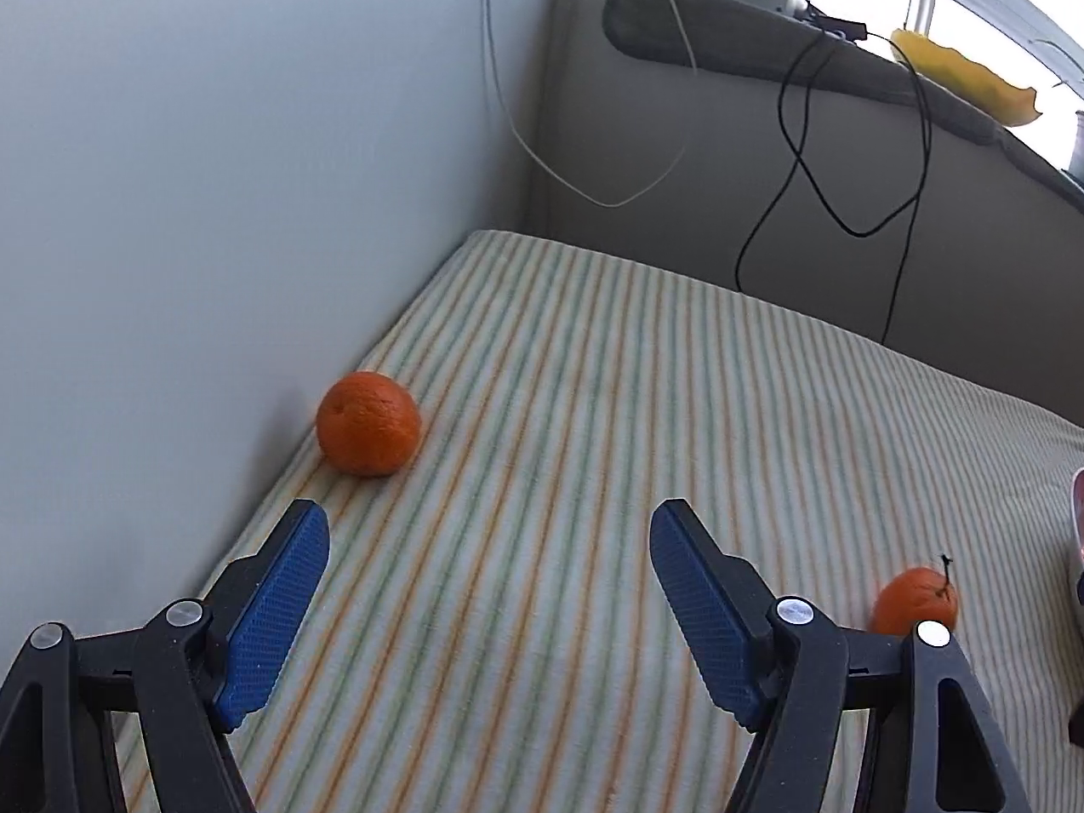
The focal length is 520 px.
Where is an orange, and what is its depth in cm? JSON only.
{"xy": [365, 419], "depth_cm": 17.5}
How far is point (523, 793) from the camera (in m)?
0.107
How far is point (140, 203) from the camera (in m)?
0.097
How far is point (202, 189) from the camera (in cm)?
11.7
